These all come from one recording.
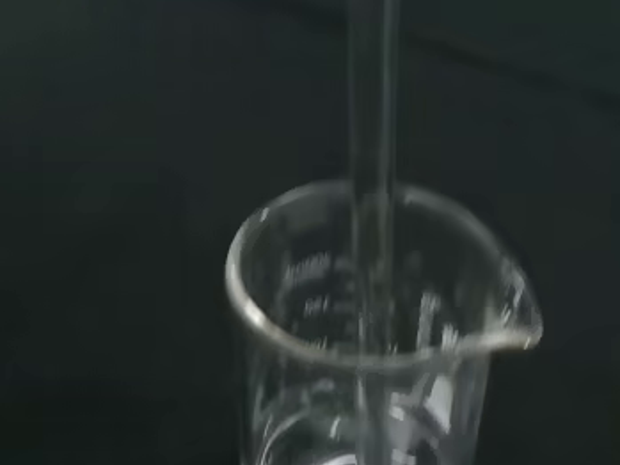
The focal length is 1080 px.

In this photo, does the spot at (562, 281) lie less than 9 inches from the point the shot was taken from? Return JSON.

{"value": false}

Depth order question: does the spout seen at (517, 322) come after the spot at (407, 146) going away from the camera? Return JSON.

{"value": false}

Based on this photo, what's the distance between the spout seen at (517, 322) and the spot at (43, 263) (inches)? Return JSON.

{"value_in": 8.0}

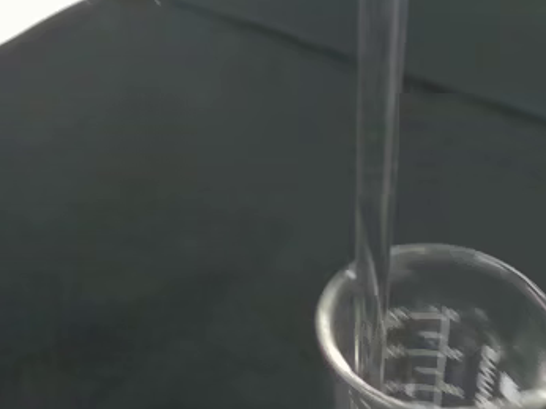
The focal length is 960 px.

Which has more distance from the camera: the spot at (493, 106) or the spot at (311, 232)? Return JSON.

{"value": "spot at (493, 106)"}

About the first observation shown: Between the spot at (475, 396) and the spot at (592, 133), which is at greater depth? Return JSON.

{"value": "spot at (592, 133)"}

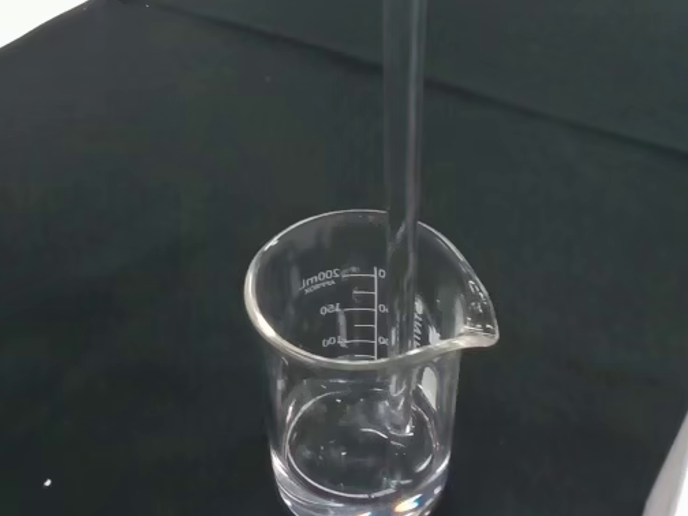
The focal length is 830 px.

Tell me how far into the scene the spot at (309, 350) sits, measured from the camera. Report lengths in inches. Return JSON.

{"value_in": 11.9}

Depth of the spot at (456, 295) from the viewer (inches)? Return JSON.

{"value_in": 10.2}

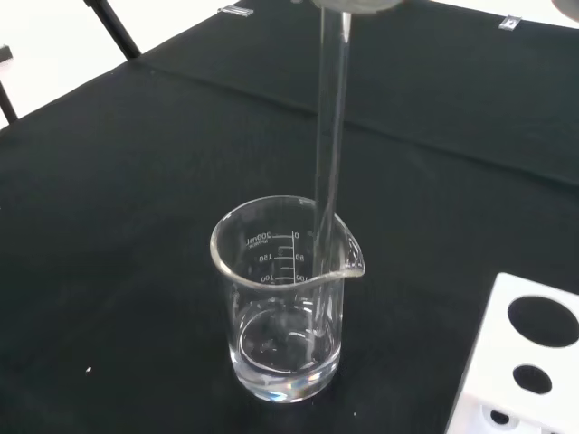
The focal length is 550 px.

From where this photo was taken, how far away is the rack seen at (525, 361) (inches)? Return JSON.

{"value_in": 9.0}

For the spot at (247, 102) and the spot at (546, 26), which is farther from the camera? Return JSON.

{"value": "spot at (546, 26)"}

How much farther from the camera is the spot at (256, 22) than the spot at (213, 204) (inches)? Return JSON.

{"value_in": 10.8}

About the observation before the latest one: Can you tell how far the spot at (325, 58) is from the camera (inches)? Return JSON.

{"value_in": 20.9}

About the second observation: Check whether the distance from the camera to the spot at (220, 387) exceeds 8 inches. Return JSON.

{"value": true}

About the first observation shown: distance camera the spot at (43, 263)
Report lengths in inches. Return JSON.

{"value_in": 15.7}

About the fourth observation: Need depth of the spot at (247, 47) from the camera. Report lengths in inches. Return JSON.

{"value_in": 25.9}

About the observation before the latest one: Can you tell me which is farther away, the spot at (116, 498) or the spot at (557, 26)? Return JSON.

{"value": "spot at (557, 26)"}

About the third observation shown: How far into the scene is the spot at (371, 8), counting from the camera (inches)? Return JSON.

{"value_in": 22.7}

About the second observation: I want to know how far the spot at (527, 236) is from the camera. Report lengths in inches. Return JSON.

{"value_in": 17.4}

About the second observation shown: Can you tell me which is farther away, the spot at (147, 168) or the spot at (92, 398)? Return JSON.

{"value": "spot at (147, 168)"}

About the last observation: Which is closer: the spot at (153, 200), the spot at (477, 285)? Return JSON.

{"value": "spot at (477, 285)"}

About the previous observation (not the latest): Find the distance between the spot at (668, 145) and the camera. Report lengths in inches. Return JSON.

{"value_in": 17.9}

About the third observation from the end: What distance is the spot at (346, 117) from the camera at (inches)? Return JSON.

{"value_in": 20.5}

